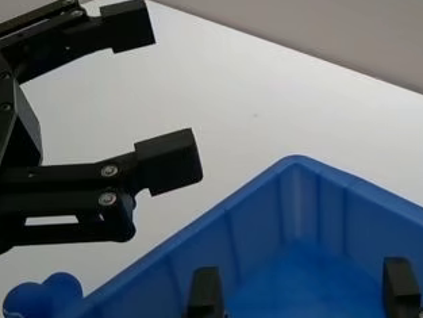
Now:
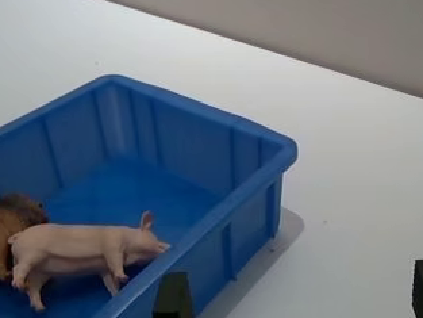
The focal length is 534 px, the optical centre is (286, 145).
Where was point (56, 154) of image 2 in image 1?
[237, 249]
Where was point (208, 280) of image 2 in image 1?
out of view
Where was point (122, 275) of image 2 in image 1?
out of view
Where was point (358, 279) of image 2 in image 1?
out of view
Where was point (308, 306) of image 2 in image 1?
out of view
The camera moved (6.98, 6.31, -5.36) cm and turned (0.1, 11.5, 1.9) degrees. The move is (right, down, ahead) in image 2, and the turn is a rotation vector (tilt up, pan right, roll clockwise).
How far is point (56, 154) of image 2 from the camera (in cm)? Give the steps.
In image 1: (237, 249)
Lens distortion: small
Without the rotation = (237, 249) rotated by (-0.1, -11.5, -1.9) degrees = (129, 258)
Parallax in y = 258 − 154 = 104 px
Pixels from centre = 258 − 145 = 113 px
Depth = (focal length × move down − pixels from centre × move ahead) ÷ parallax = (534 × 6.31 − 113 × (-5.36)) ÷ 104 = (3369.54 − (-605.68)) ÷ 104 = 3975.22 ÷ 104 = 38.2 cm
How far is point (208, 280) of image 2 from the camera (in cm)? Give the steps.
In image 1: out of view, so can't triangulate
Depth ≈ 31.6 cm
